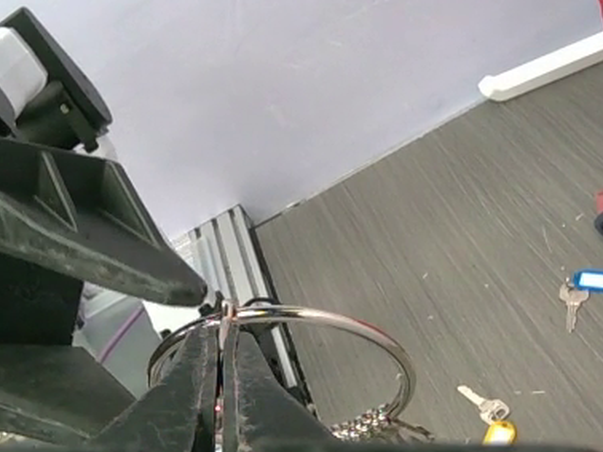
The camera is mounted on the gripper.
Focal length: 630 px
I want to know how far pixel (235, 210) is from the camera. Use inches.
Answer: approx. 36.9 inches
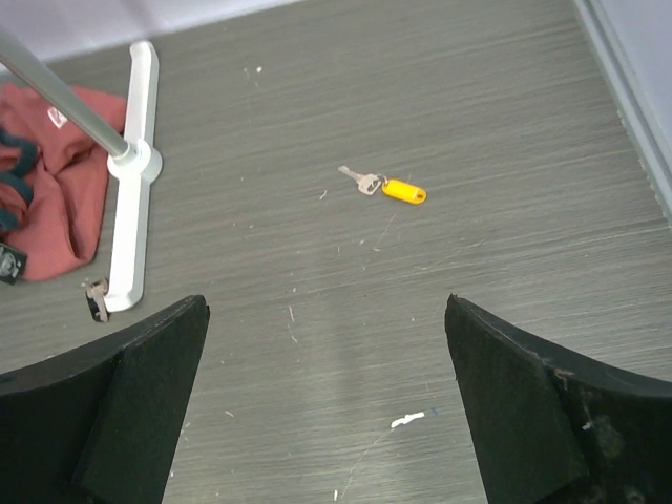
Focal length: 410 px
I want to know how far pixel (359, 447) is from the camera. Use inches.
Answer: approx. 14.7 inches
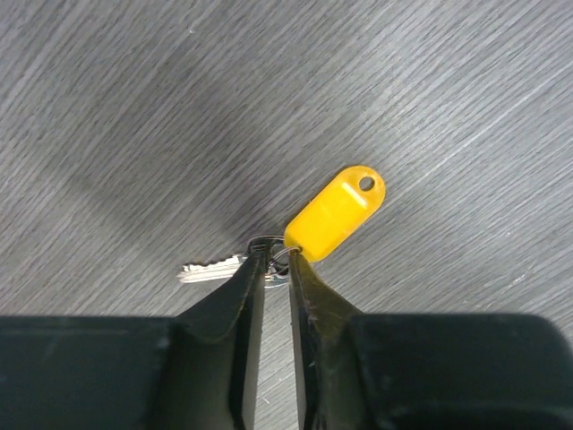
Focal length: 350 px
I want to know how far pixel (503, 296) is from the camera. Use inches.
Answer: approx. 6.4 inches
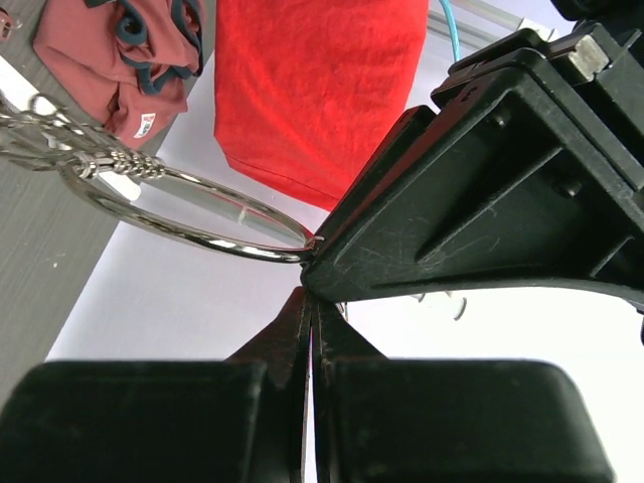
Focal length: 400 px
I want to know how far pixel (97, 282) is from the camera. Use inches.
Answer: approx. 28.2 inches
